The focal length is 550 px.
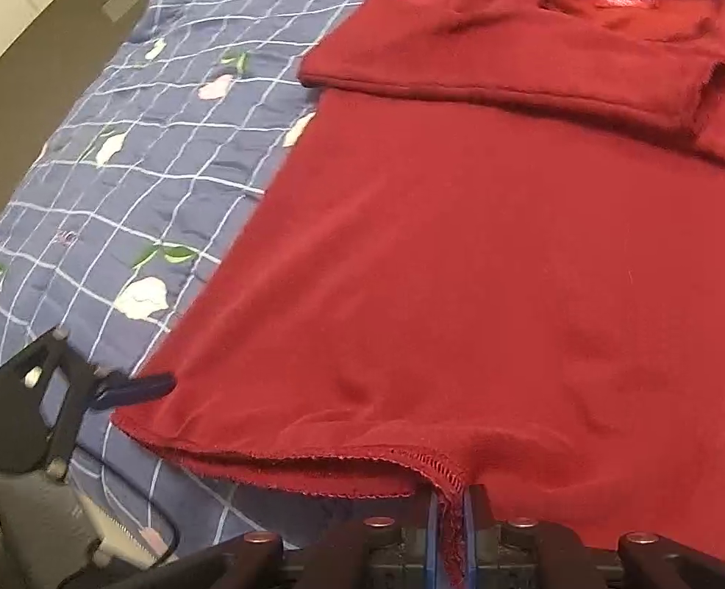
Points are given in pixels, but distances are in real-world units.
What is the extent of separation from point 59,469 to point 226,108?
0.441 m

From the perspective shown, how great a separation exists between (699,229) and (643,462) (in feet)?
0.465

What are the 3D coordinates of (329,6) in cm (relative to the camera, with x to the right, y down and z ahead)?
(-5.1, -34.2, 59.0)

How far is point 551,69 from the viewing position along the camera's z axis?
14.20 inches

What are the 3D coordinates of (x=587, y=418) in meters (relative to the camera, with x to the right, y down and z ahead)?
(0.107, 0.058, 0.244)

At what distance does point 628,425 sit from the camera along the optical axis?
23.3 cm

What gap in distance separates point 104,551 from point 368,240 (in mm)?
243

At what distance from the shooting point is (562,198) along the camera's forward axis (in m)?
0.315

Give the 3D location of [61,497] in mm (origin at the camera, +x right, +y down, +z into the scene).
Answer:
(-122, 73, 183)

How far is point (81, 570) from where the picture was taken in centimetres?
16.7

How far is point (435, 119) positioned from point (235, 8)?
480 mm

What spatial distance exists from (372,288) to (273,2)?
526mm

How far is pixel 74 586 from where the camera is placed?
16.1 centimetres

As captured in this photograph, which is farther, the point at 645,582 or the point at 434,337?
the point at 434,337

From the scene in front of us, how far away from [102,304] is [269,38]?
1.174 ft

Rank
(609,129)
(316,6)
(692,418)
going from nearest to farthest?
(692,418) → (609,129) → (316,6)

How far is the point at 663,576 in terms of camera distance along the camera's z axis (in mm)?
64

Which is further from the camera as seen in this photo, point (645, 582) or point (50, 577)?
point (50, 577)

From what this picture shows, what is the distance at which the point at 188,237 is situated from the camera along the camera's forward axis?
45.4 centimetres

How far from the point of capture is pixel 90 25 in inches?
62.22

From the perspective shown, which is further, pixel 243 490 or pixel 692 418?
pixel 243 490

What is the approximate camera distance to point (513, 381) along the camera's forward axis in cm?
26.9

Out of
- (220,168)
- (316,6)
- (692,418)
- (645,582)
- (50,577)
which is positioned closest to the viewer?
(645,582)
